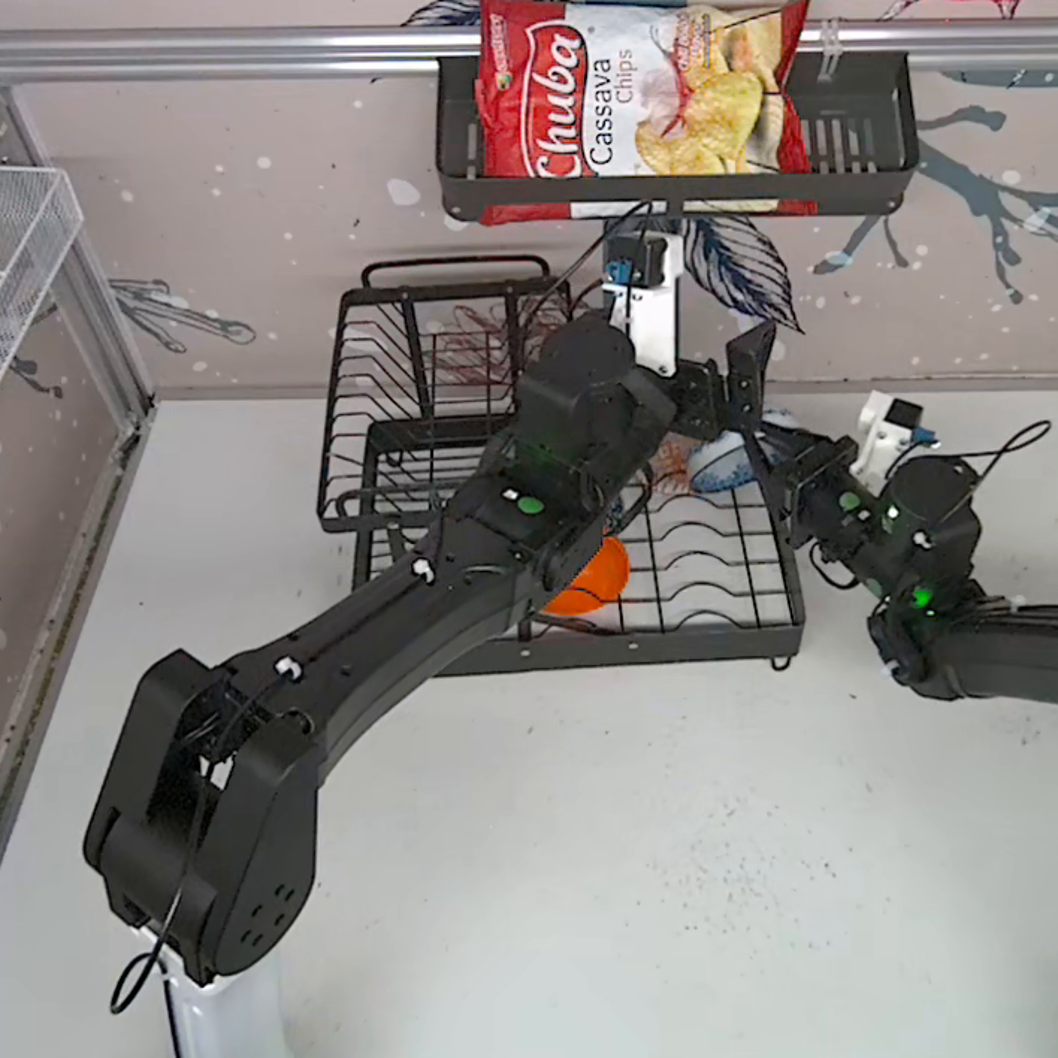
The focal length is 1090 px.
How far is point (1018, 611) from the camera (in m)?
0.692
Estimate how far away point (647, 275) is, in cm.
69.2
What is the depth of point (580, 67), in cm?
89.5
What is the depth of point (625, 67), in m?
0.894
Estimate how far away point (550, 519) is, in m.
0.649
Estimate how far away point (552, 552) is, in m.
0.641
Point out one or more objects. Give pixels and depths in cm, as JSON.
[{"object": "red cassava chips bag", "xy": [567, 88], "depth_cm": 90.5}]
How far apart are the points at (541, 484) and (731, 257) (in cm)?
61.1
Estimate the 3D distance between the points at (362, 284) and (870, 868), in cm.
66.7
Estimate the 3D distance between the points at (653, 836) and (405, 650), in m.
0.331
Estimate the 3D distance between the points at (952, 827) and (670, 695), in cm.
26.4
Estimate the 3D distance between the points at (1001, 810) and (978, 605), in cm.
26.3
